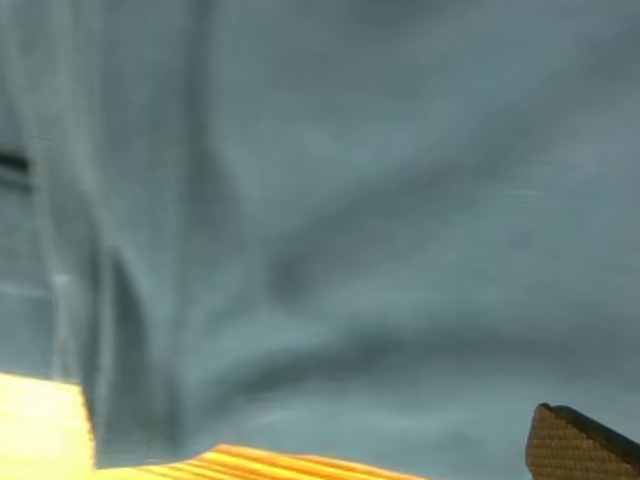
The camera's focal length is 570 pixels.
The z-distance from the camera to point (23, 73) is 15.0 cm.
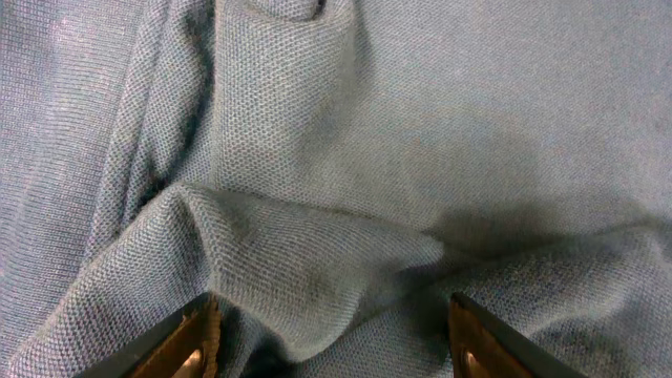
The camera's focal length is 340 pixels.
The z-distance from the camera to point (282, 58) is 9.4 cm.
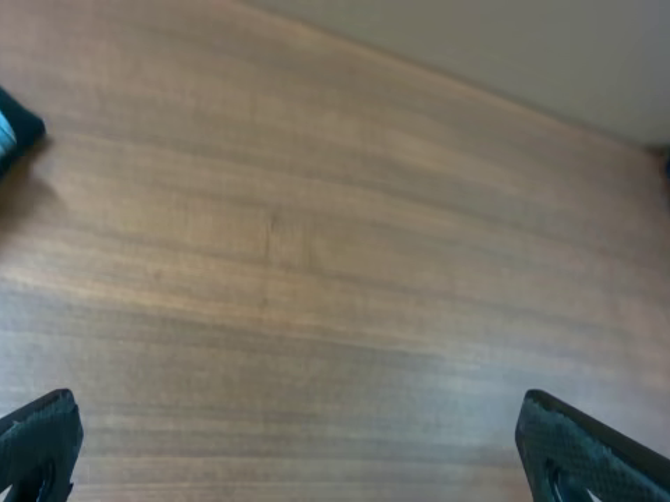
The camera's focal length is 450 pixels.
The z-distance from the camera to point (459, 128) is 54.0 cm.
